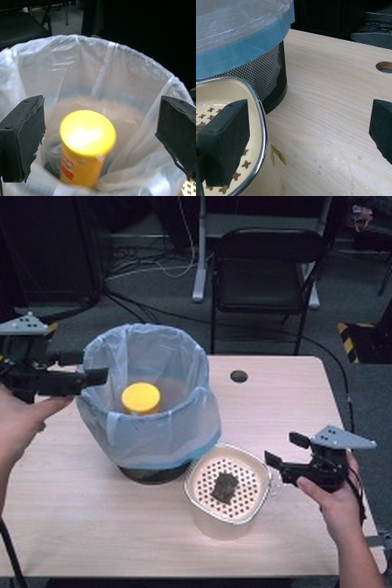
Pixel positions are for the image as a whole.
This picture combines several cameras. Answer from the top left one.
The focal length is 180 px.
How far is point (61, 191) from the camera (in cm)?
12.9
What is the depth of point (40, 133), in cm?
9.4
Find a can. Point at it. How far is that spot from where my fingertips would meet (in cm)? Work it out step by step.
Where the fingertips would meet: pixel (102, 111), depth ≈ 11.4 cm
Can: pixel (87, 146), depth ≈ 22.2 cm
Forward = object depth − fingertip depth = 22.2 − 11.4 = 10.8 cm
Right of the fingertips ≈ -0.9 cm
Down from the fingertips ≈ 5.1 cm
Straight-line distance = √(forward² + right² + down²) = √(10.8² + (-0.9)² + 5.1²) = 12.0 cm
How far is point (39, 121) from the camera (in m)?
0.093
